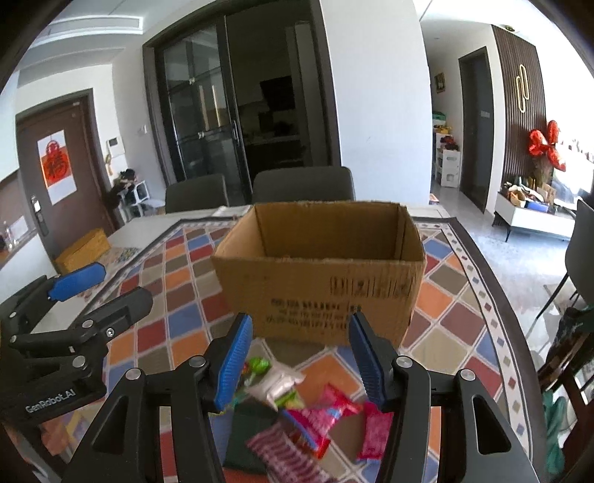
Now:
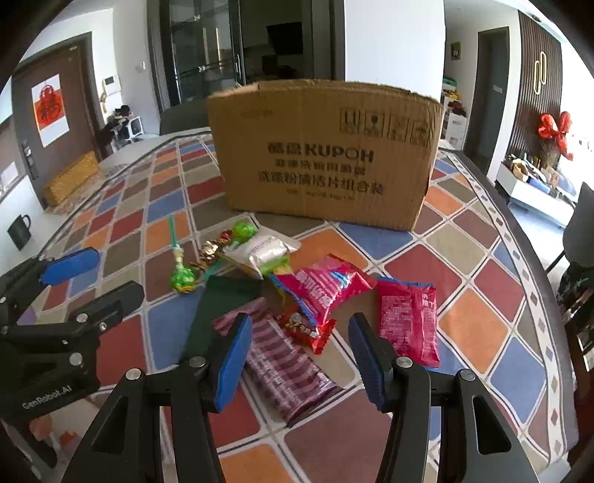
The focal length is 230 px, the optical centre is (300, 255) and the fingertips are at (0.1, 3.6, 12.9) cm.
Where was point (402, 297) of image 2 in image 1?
[382, 417]
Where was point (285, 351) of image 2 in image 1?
[297, 459]
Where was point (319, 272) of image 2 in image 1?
[318, 410]
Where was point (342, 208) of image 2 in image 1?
[338, 339]
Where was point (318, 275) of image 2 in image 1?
[318, 412]
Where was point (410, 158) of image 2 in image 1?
[393, 307]
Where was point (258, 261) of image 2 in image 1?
[273, 397]
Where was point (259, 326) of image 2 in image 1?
[278, 444]
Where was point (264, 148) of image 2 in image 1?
[268, 301]
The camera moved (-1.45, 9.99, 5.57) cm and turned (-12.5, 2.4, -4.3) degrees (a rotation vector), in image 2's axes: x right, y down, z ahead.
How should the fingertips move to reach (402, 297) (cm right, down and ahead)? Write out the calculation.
Same point in image 1: (382, 417)
Lens distortion: too large to triangulate
Depth by eye ≈ 17.1 cm
Right of the camera ≈ 8.3 cm
Down from the camera ≈ 3.4 cm
Offset = (right, down, depth) - fingertips = (8.3, 3.4, 17.1) - (0.1, 3.6, 12.9) = (8.2, -0.2, 4.2) cm
Between the fingers? no
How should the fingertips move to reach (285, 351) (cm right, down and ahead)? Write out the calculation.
Same point in image 1: (297, 459)
Lens distortion: too large to triangulate
Depth by eye ≈ 14.8 cm
Right of the camera ≈ -1.0 cm
Down from the camera ≈ 6.6 cm
Offset = (right, down, depth) - fingertips = (-1.0, 6.6, 14.8) - (0.1, 3.6, 12.9) = (-1.1, 3.0, 1.9) cm
Between the fingers? no
